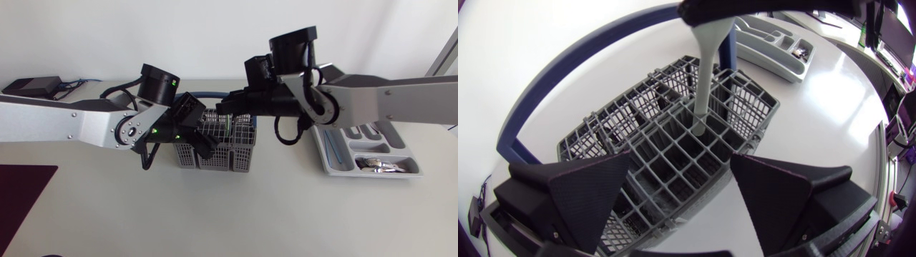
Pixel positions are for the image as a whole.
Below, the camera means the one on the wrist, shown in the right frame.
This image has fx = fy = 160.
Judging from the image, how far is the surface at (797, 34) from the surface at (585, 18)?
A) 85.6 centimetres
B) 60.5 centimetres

A

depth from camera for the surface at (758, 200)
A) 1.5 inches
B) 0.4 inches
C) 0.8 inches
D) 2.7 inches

D

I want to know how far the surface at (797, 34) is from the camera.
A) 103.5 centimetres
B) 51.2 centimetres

B

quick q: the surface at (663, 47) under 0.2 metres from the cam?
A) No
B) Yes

A

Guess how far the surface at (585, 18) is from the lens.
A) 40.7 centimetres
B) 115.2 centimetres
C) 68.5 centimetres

A

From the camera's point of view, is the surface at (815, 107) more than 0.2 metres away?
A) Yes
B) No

A

